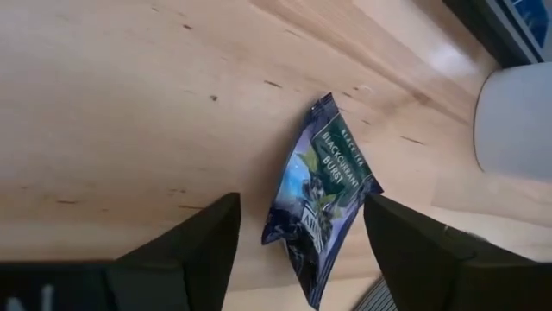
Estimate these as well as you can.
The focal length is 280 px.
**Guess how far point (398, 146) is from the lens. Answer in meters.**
It's about 0.166 m away.

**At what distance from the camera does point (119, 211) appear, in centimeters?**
Maybe 8.6 cm.

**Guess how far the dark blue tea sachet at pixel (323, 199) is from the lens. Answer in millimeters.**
113 mm or so.

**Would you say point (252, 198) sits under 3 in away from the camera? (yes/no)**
no

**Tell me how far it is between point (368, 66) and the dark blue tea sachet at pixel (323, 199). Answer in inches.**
They're about 3.0 in apart.

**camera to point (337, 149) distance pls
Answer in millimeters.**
Estimated at 118 mm.

